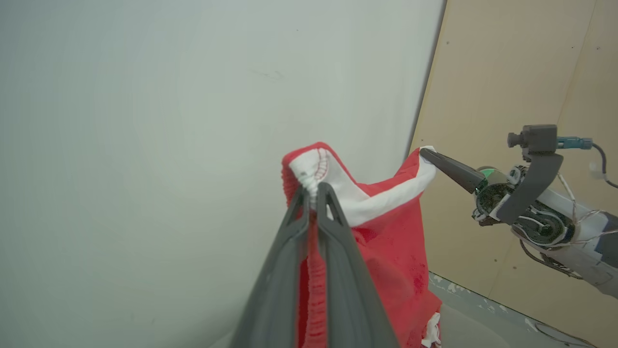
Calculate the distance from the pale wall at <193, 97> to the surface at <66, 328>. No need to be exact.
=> 38 centimeters
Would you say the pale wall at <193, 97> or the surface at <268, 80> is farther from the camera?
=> the surface at <268, 80>
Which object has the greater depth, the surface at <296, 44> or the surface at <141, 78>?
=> the surface at <296, 44>
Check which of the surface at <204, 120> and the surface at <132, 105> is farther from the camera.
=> the surface at <204, 120>
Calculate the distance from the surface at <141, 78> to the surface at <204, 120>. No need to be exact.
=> 11 centimeters
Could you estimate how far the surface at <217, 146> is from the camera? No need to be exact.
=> 42 centimeters
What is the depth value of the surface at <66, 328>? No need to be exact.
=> 31 centimeters
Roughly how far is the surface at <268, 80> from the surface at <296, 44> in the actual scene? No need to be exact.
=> 11 centimeters
